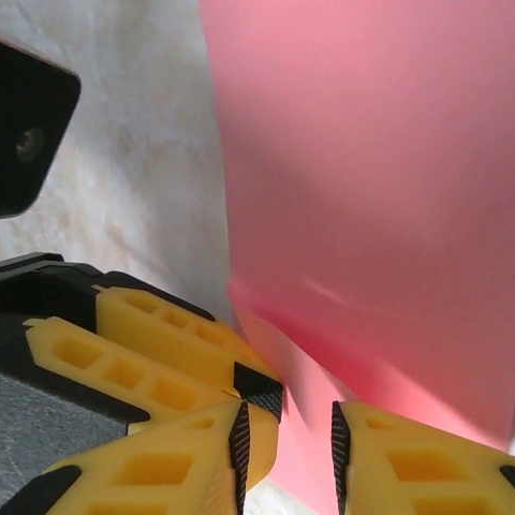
whats the distance gripper tips -> the thin salmon-pink paper sheet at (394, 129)
Give it in meters. Tell me briefly. Answer: 0.069 meters, roughly.
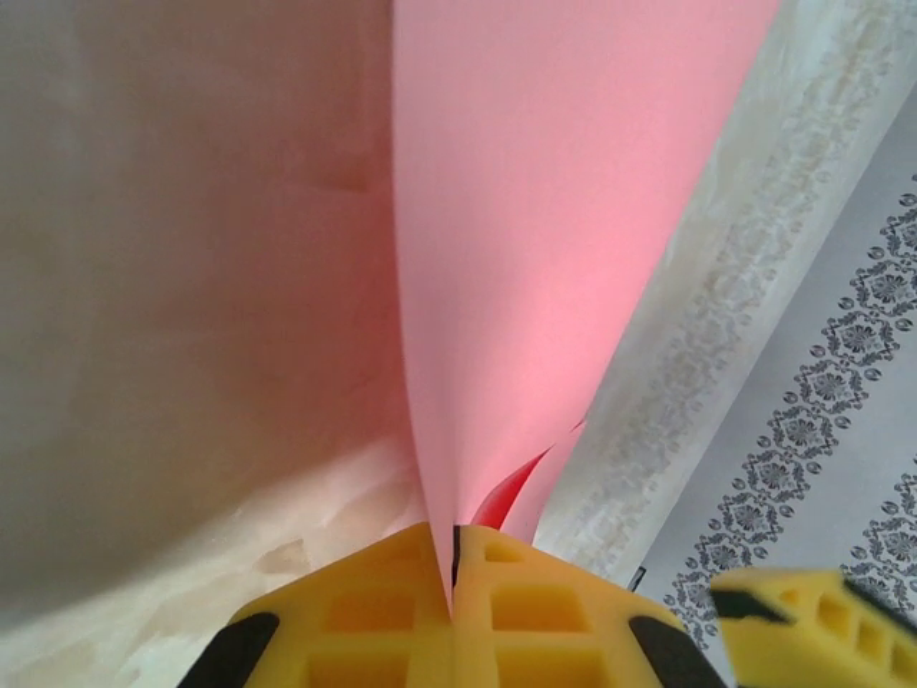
whats the distance gripper tips -> the pink sheet at (559, 125)
Give it in meters. Tell me briefly. Answer: 0.077 meters, roughly.
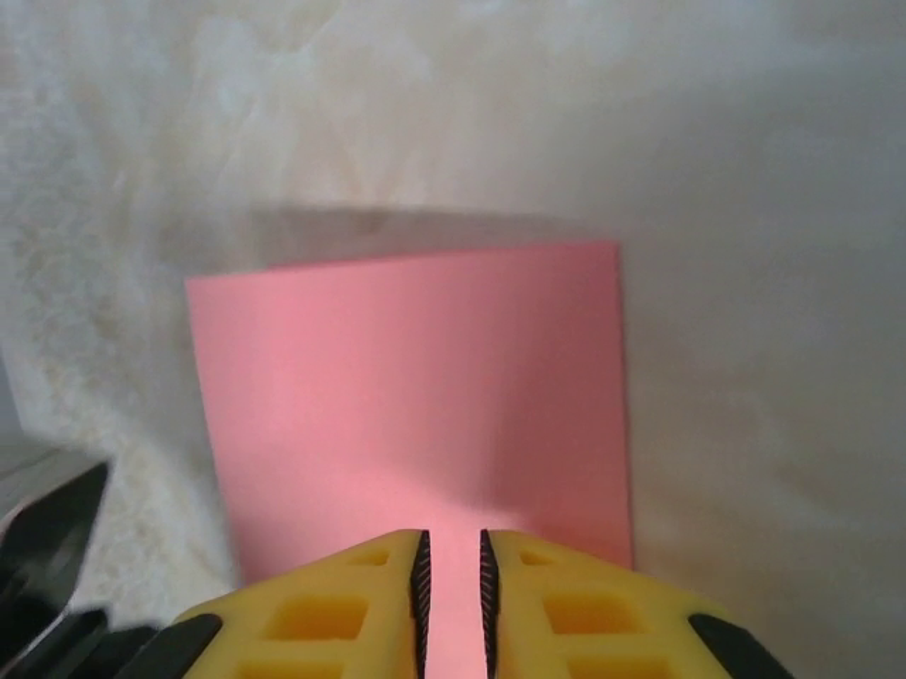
whats the distance gripper tips -> the thin salmon-pink paper sheet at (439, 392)
Give it in meters. Tell me briefly. Answer: 0.028 meters, roughly.
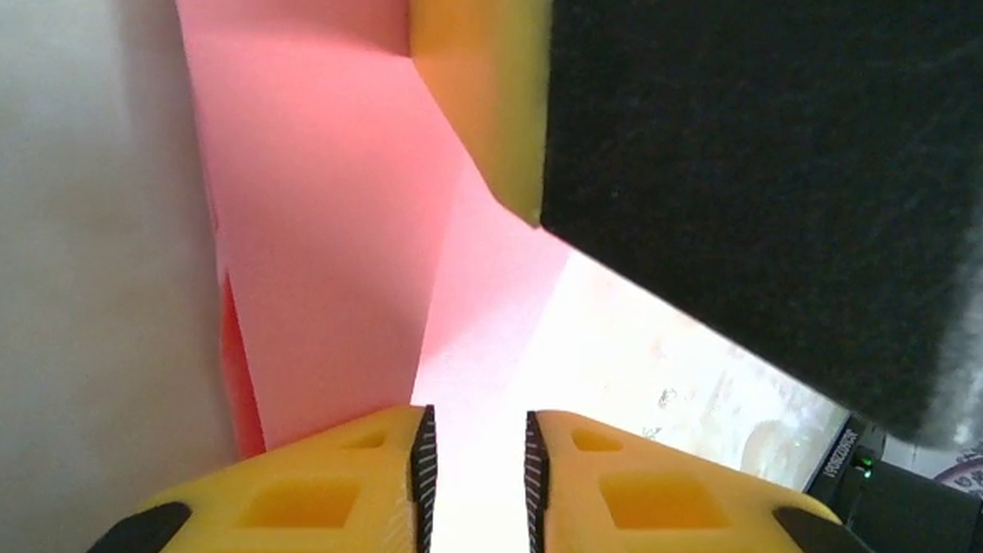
whats the distance gripper tips -> the thin salmon-pink paper sheet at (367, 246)
Give it in meters. Tell me briefly. Answer: 0.032 meters, roughly.
